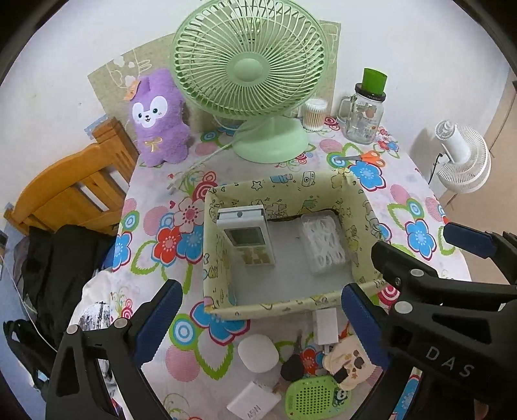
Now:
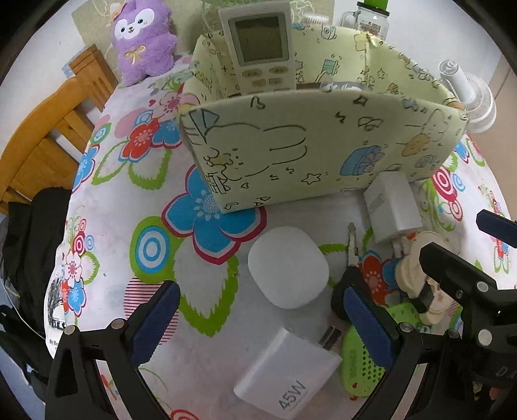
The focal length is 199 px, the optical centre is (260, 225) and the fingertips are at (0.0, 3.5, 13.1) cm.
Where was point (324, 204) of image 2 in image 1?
[286, 318]
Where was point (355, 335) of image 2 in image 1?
[292, 389]
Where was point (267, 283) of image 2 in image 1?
[246, 360]
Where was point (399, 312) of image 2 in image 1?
[322, 380]
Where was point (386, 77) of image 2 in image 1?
[351, 218]
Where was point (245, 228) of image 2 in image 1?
[238, 329]
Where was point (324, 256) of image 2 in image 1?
[277, 350]
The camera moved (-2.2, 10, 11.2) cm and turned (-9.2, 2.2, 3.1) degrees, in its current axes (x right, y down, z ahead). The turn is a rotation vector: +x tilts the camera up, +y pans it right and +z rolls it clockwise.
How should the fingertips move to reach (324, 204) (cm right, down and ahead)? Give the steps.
Match in image 1: (286, 318)
Lens distortion: too large to triangulate
Estimated depth ≈ 15.2 cm
Right of the camera ≈ 5.1 cm
Down from the camera ≈ -1.7 cm
From the fingertips = (right, down, depth) − fingertips = (5.1, -1.7, 15.2) − (0.0, 3.5, 13.1) = (5.1, -5.2, 2.1) cm
Is that point where the fingertips would close? no
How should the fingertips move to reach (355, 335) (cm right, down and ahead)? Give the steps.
Match in image 1: (292, 389)
Lens distortion: large, but it mostly cancels out here
With the camera's turn undone = (292, 389) rotated by (9.2, -2.2, -3.1) degrees = (288, 339)
Shift in x = 288 − 355 = -67 px
Pixels from centre = 288 − 260 = 28 px
Depth = (focal length × move right − pixels from centre × move ahead) ÷ shift = (199 × (-2.2) − 28 × 11.2) ÷ (-67) = (-437.8 − 313.6) ÷ (-67) = -751.4 ÷ (-67) = 11.2 cm
Right of the camera ≈ 6.6 cm
Down from the camera ≈ 7.7 cm
From the fingertips = (right, down, depth) − fingertips = (6.6, 7.7, 11.2) − (0.0, 3.5, 13.1) = (6.6, 4.2, -1.9) cm
Is that point where the fingertips would close? no
